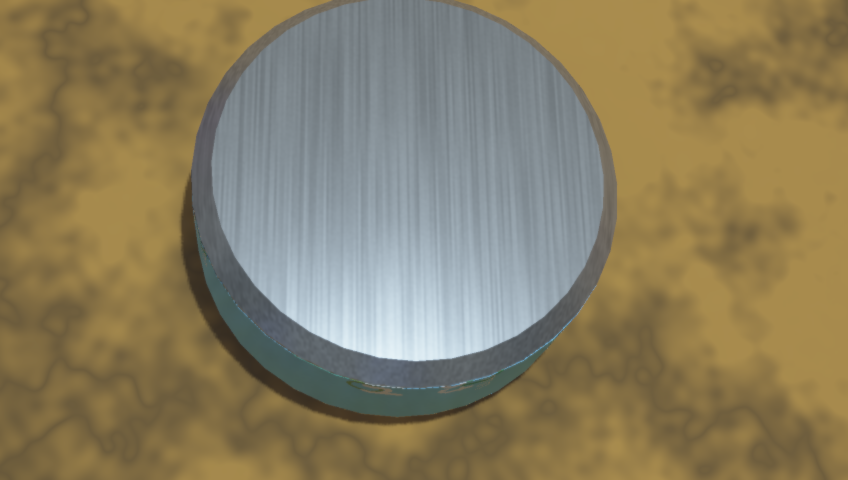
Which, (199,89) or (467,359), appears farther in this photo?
(199,89)

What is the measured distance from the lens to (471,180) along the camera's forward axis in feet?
0.743

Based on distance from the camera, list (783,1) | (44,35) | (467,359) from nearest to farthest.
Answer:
1. (467,359)
2. (44,35)
3. (783,1)

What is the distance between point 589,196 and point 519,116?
0.85 inches

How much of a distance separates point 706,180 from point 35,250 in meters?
0.153

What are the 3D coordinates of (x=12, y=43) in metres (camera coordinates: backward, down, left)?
(-0.262, -0.044, 0.093)

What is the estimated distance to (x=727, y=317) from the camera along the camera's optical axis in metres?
0.262

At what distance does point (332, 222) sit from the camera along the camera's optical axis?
0.720ft

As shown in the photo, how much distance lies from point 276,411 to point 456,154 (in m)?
0.066

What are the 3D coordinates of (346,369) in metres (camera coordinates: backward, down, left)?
(-0.213, 0.024, 0.014)

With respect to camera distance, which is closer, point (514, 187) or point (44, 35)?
point (514, 187)

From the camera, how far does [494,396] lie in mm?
248

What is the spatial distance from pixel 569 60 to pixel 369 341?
0.335ft

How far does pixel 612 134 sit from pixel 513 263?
0.218ft

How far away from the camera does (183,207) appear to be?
0.832 feet

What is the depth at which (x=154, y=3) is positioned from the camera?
270mm

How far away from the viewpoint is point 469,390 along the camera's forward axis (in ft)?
0.742

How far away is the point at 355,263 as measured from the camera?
21.7cm

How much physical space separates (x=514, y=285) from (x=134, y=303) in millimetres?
82

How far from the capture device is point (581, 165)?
0.231 m

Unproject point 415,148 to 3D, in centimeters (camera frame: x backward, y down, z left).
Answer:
(-22.7, -1.8, 0.2)

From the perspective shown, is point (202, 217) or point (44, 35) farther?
point (44, 35)

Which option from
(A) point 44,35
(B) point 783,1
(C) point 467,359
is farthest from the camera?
(B) point 783,1
